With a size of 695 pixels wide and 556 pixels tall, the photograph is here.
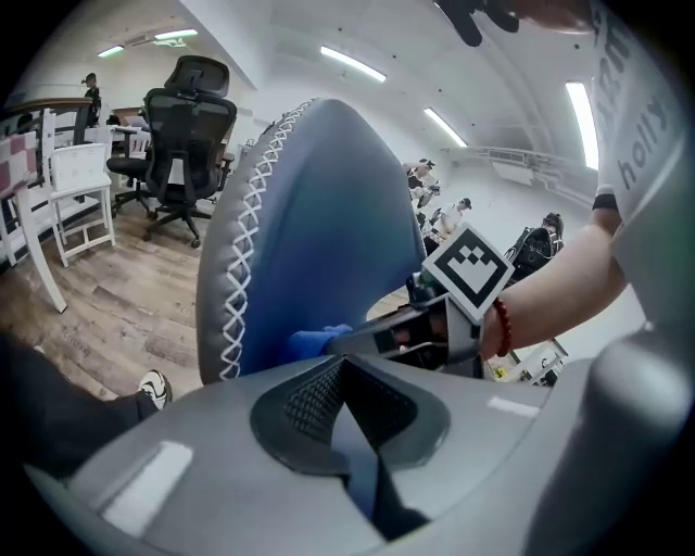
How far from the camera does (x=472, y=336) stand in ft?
0.34

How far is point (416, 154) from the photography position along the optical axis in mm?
3684

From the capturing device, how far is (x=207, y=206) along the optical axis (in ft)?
4.75

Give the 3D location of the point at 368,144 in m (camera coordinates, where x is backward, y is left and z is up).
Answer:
(-0.164, -0.030, 0.155)

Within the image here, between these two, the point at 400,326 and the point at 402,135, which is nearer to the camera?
the point at 400,326

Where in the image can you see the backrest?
[315, 217]

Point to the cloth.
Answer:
(315, 345)

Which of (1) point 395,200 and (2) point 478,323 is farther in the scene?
(1) point 395,200

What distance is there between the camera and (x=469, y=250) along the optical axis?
0.403ft

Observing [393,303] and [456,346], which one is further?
[393,303]

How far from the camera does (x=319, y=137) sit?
4.30 inches

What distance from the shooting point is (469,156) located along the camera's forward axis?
10.162ft

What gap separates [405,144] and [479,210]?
252.0cm

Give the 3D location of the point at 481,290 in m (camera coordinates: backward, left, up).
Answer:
(-0.110, -0.112, -0.013)

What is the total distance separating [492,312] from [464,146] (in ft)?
14.34

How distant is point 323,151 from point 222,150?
4743 millimetres

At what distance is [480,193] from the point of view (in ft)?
10.27

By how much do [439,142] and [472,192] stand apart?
65.40 inches

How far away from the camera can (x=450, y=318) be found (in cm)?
11.2
